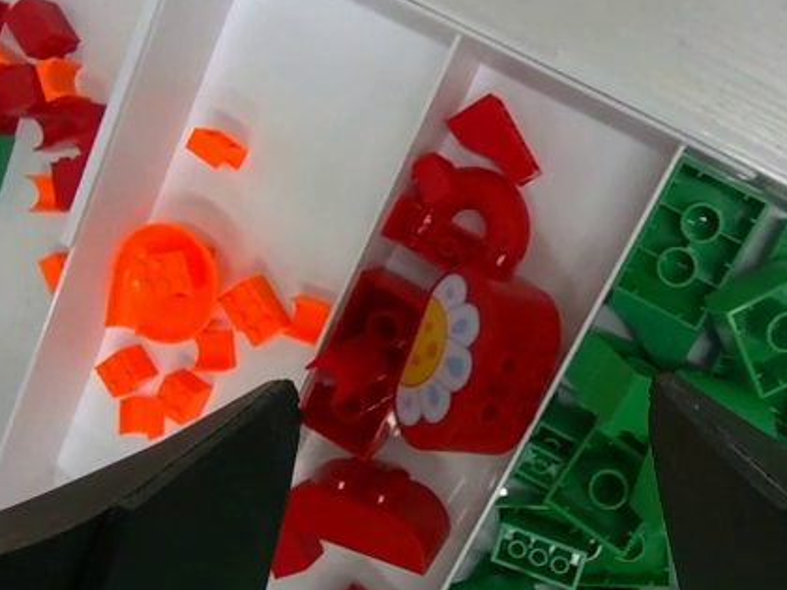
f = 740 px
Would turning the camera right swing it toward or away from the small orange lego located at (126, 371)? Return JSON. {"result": "away from"}
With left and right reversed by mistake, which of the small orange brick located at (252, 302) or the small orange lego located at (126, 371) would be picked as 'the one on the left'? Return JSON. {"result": "the small orange brick"}
